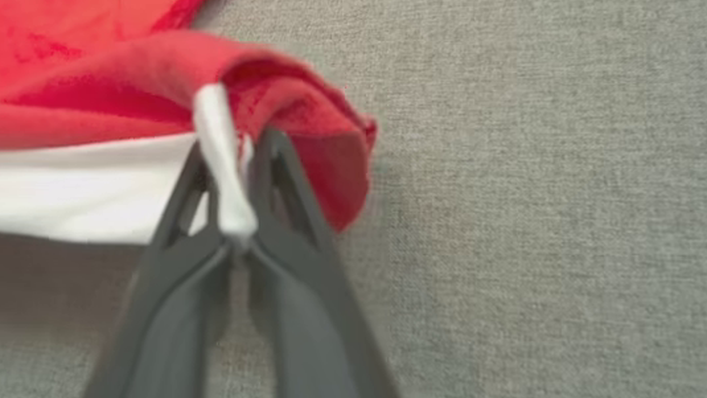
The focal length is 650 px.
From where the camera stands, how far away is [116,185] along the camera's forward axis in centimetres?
12.7

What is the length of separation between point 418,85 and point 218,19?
94mm

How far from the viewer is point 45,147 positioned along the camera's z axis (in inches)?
5.27

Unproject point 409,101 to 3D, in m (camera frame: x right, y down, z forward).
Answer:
(0.018, -0.032, 0.220)

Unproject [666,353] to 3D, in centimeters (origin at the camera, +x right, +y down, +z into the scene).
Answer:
(7.2, 3.5, 17.5)

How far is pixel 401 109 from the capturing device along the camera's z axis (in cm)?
21.9

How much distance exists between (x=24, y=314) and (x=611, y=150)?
19.7 cm

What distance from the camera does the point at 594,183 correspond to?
0.639 feet

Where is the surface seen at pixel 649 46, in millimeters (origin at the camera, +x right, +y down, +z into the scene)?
(87, -46, 210)

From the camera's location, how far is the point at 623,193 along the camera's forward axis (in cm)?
19.2

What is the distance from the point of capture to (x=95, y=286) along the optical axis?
220 mm

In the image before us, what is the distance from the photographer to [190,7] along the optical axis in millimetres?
265

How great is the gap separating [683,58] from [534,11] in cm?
4.5

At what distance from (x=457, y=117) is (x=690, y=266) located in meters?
0.071

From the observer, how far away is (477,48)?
0.733 feet

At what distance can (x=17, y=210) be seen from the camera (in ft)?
0.432

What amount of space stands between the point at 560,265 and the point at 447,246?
2.9cm

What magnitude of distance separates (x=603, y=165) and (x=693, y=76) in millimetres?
38
